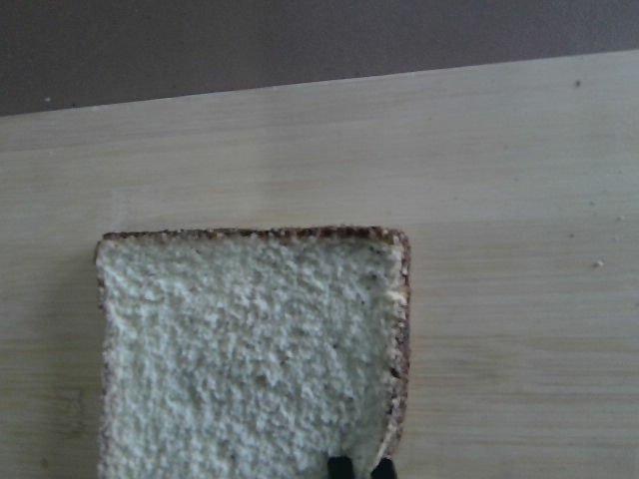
From the viewpoint of this photo, the point at (137, 149) is 18.1 cm away.
The point at (286, 38) has a depth from the camera of 18.4 cm.
In camera coordinates, the point at (414, 63) has a depth of 17.5 cm.
Between the point at (449, 428) and the point at (133, 69), the object deeper in the scene is the point at (133, 69).
The range from the camera to the point at (248, 180) is 17.2 cm.
Along the camera's viewing axis, the point at (288, 177) is 17.0 cm out.
